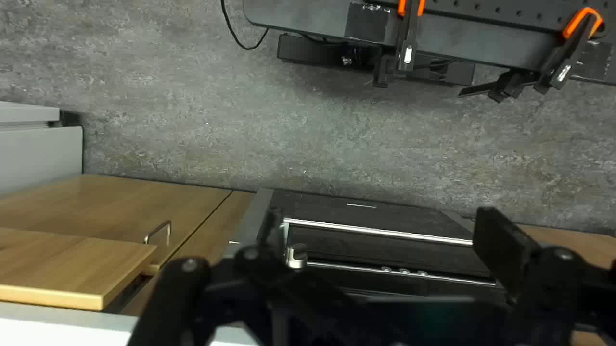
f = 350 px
Depth-wise, how much farther is the spot at pixel [205, 156] than the spot at pixel [580, 70]? In centimeters, please. Digits only. -> 72.5
Depth-wise, how much farther is the spot at pixel [334, 132] than the spot at pixel [576, 303]? In centimeters, please. Digits only. -> 105.8
i need the depth for the spot at pixel [225, 156]
In centimeters, please. Digits only. -> 115.7
How distant is the spot at pixel [225, 156] from the spot at pixel [580, 70]? In centimeters, please. Digits only. -> 94.7
the camera and the spot at pixel [587, 233] less than 60 cm apart? Answer yes or no. -> no
